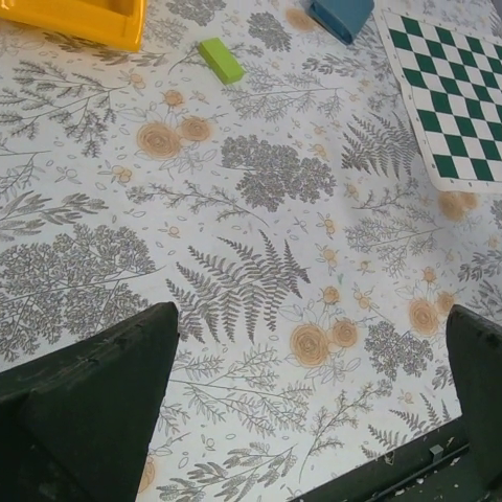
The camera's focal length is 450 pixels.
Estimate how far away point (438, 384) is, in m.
0.468
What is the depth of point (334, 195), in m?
0.498
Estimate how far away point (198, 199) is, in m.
0.418
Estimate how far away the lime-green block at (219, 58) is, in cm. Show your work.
Actual span ≈ 5.6 cm
Edges: (205, 40), (237, 81)
Span in the image = √((237 - 205)² + (81 - 40)²) = 52 px
Distance = focal length · actual span / span in the image = 450 · 5.6 / 52 = 48.5 cm
